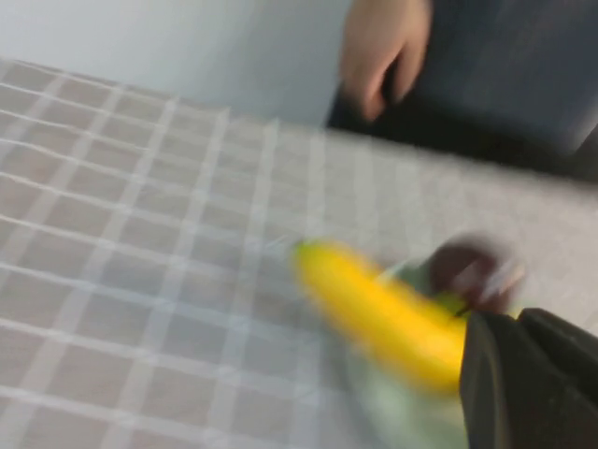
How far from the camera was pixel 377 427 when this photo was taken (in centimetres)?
33.5

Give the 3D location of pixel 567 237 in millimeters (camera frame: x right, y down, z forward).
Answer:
(279, 0, 588)

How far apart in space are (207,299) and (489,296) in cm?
18.9

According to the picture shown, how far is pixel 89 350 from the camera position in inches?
12.27

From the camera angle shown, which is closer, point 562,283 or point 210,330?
point 210,330

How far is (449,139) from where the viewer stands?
0.686m

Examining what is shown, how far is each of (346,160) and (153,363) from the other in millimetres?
310

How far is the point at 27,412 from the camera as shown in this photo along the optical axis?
275 millimetres

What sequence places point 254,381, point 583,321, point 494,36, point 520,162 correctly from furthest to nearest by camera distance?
1. point 520,162
2. point 494,36
3. point 583,321
4. point 254,381

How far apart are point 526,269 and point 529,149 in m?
0.241

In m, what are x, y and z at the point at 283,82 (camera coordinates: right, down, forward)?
(-0.017, -0.213, 0.784)

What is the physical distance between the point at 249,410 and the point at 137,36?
55.1 centimetres

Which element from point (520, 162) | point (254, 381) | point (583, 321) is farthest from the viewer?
point (520, 162)

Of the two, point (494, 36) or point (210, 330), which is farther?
point (494, 36)

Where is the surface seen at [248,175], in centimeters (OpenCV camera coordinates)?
(-4.1, -5.3, 48.8)

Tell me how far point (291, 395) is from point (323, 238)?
15.3 cm

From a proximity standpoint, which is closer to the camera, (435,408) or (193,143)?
(435,408)

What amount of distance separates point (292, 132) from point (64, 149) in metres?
0.222

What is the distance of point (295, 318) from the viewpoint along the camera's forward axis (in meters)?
0.380

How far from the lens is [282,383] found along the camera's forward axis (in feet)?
1.111

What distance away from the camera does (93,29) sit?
2.276 ft

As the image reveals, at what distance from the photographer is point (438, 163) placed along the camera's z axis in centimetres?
61.7

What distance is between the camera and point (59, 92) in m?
0.493
